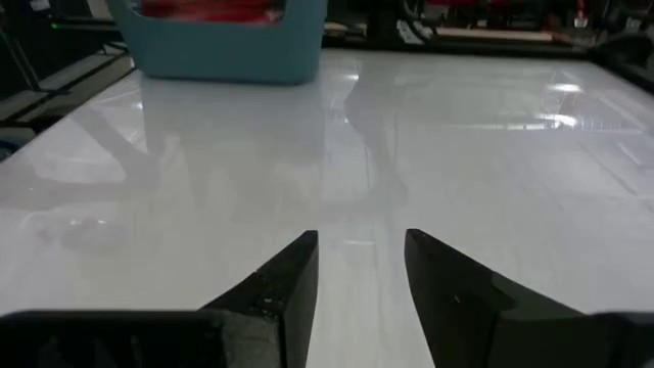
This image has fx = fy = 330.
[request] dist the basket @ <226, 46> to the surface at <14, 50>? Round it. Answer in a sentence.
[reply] The direct distance between the basket @ <226, 46> and the surface at <14, 50> works out to 258 centimetres.
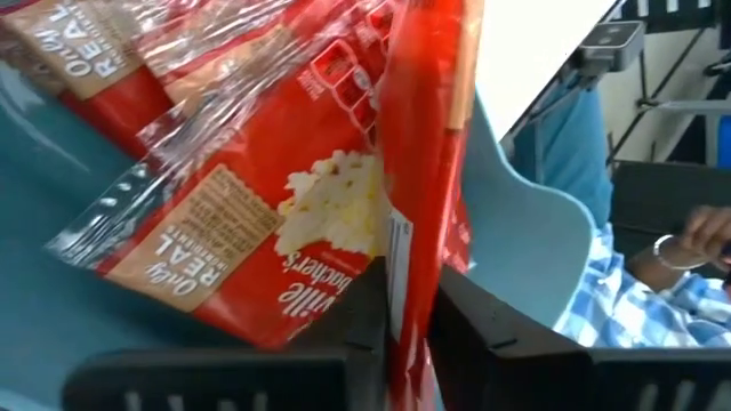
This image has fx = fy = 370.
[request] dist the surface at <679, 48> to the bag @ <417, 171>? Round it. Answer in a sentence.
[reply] The direct distance between the surface at <679, 48> and the bag @ <417, 171> works out to 352 centimetres.
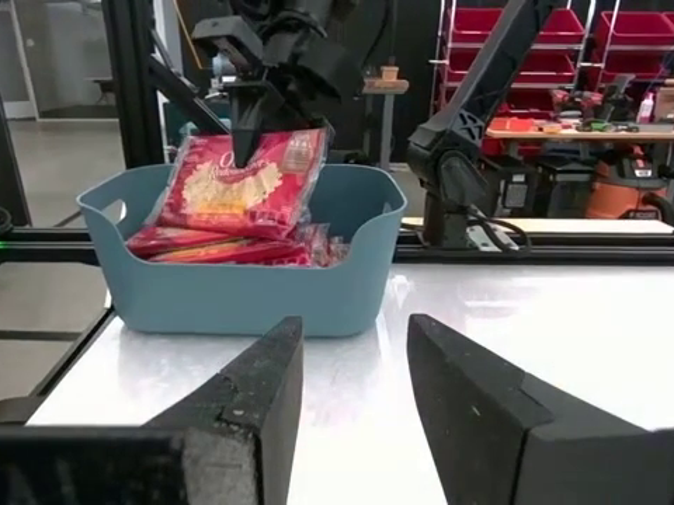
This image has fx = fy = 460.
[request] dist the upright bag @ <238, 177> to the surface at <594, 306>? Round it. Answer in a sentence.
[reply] The direct distance between the upright bag @ <238, 177> and the surface at <594, 306> works out to 36 centimetres.
